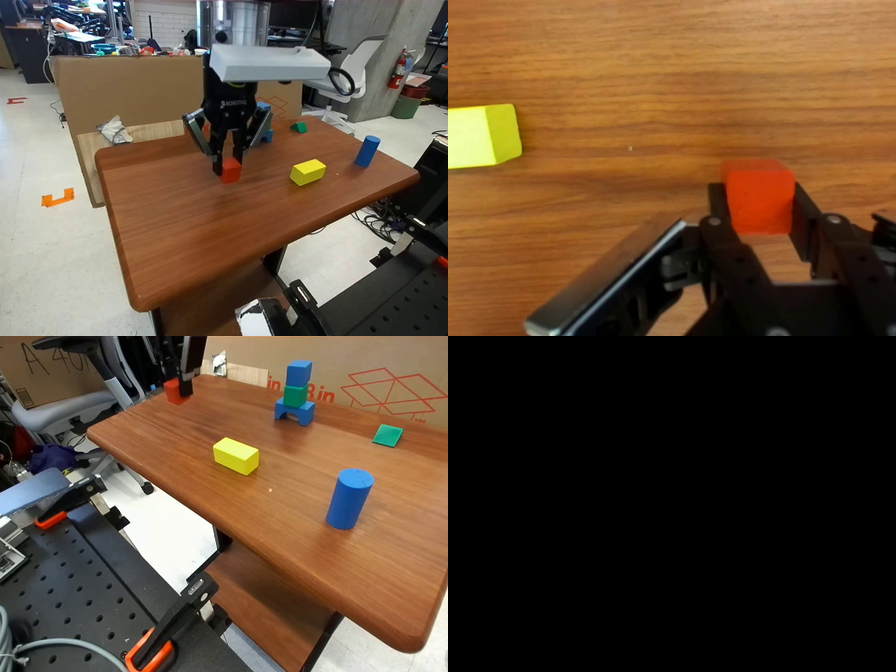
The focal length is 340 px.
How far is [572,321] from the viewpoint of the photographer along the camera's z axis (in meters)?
0.08

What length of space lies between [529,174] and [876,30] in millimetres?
211

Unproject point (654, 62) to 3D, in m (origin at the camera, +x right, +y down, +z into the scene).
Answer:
(-0.009, -0.057, 0.189)

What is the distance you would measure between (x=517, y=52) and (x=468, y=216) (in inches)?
4.02

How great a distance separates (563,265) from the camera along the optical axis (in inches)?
8.74

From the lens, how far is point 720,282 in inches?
3.60

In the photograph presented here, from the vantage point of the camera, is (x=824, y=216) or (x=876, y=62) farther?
(x=876, y=62)

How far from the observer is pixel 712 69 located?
187 millimetres

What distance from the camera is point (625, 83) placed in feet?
0.63

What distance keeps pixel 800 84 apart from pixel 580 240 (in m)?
0.16

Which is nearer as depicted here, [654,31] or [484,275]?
[654,31]

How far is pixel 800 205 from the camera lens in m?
0.14

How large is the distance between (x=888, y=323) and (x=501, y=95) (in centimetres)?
20.4

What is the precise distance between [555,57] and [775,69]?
12.0cm

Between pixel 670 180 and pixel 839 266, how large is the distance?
0.12 m

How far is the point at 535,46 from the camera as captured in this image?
0.19m

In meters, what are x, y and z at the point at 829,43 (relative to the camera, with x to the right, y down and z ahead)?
(0.085, -0.068, 0.180)

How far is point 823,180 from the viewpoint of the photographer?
0.20 metres

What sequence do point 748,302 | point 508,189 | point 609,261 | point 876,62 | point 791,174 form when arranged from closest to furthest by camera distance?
point 748,302 < point 609,261 < point 791,174 < point 876,62 < point 508,189

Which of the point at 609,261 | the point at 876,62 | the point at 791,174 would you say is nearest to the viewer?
the point at 609,261

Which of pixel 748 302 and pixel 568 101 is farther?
pixel 568 101

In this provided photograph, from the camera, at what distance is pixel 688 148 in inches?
7.83

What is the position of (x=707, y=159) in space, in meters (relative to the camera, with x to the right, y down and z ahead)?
(0.021, -0.005, 0.200)
